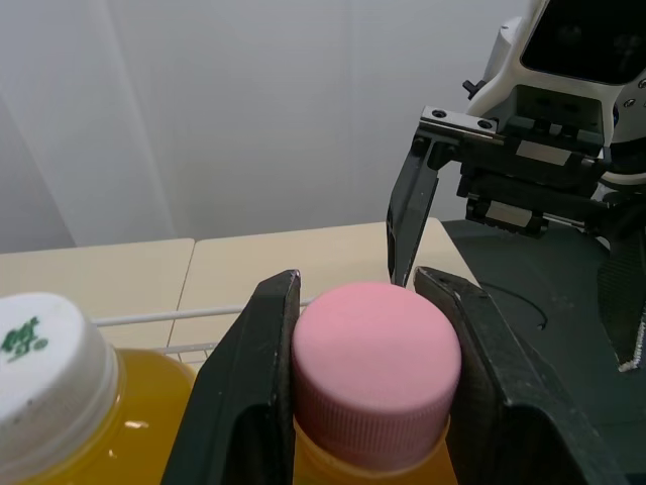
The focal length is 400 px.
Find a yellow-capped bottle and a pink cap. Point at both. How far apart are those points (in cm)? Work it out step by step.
Yellow-capped bottle: pixel (93, 411), depth ≈ 7.6 cm
Pink cap: pixel (375, 349), depth ≈ 7.1 cm
Difference in the image plane ≈ 5.6 cm
Depth difference = 7.6 − 7.1 = 0.5 cm
Straight-line distance = √(difference in the image plane² + depth difference²) = √(5.6² + 0.5²) = 5.6 cm
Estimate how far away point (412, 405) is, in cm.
6.2
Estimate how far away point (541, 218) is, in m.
0.16
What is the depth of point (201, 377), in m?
0.06
